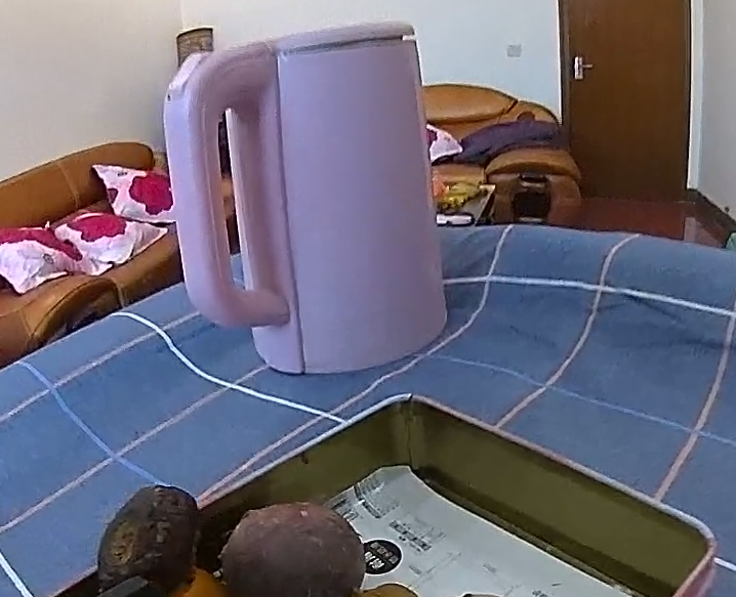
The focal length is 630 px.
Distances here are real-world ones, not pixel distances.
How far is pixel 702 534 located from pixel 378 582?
12.3cm

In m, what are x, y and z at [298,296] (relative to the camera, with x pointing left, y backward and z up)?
(0.042, -0.388, 0.002)

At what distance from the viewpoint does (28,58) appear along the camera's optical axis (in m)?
2.864

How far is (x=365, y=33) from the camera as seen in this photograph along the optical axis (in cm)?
34.1

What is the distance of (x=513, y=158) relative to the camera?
3.243 m

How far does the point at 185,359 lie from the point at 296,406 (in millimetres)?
115

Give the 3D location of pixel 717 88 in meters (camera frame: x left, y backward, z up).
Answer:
(-2.053, -3.374, 1.457)

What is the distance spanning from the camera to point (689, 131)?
150.87 inches

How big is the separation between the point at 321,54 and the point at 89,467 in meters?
0.262

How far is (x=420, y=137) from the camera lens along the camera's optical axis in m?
0.386

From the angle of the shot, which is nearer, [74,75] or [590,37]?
[74,75]

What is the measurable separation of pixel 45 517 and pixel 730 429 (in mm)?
363

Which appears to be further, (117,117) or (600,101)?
(600,101)

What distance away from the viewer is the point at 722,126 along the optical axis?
10.992 feet

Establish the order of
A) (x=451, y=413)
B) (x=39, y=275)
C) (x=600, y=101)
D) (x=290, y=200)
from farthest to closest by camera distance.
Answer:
(x=600, y=101)
(x=39, y=275)
(x=290, y=200)
(x=451, y=413)

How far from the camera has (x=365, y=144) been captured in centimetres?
36.0

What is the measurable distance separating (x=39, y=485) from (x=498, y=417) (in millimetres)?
261

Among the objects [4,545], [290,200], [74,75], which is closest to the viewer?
[4,545]

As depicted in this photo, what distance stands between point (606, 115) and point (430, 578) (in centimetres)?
424.2

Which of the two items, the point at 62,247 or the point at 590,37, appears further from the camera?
the point at 590,37

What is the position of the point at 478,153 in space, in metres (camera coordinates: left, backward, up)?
(-0.578, -3.414, 0.825)

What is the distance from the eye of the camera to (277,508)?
200mm

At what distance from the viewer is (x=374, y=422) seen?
25.9 centimetres
